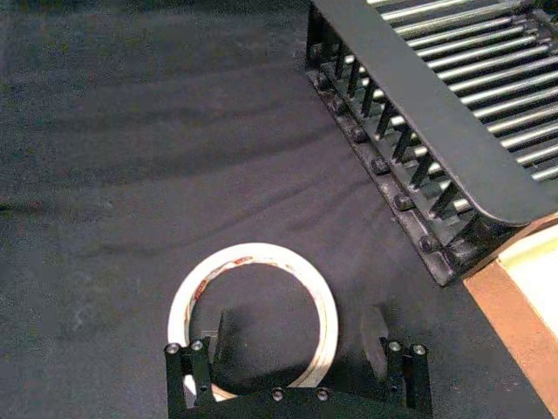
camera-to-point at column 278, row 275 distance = 8.2 in
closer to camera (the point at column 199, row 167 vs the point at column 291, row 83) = the point at column 199, row 167
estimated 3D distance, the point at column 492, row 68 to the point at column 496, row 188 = 8.5 in
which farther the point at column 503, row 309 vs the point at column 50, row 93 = the point at column 50, row 93
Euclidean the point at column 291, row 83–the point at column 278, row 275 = 6.9 in
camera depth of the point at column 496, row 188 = 5.2 in
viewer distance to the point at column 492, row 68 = 11.4 in
